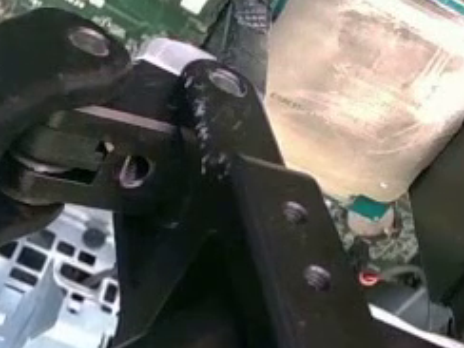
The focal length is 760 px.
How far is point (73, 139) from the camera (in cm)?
10.0
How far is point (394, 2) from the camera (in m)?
0.135
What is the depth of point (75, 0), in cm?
26.2
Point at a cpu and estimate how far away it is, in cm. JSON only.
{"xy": [369, 75], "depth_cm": 14.1}
